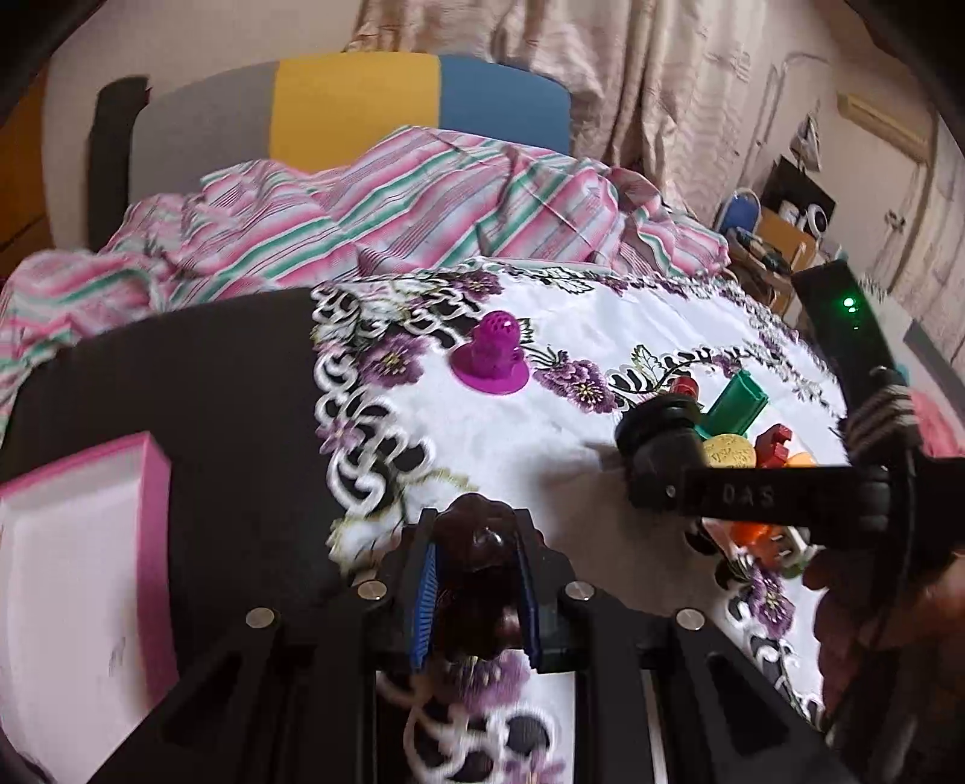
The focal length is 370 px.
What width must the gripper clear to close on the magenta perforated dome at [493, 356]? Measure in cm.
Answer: About 5.3 centimeters
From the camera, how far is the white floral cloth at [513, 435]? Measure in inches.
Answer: About 8.8 inches
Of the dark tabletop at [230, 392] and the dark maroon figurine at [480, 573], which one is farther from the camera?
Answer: The dark tabletop
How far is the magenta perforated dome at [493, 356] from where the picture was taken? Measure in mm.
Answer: About 237 millimeters
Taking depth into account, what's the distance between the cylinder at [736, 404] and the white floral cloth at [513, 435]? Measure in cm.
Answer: About 17.8 centimeters
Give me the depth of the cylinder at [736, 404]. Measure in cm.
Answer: About 23.3 centimeters
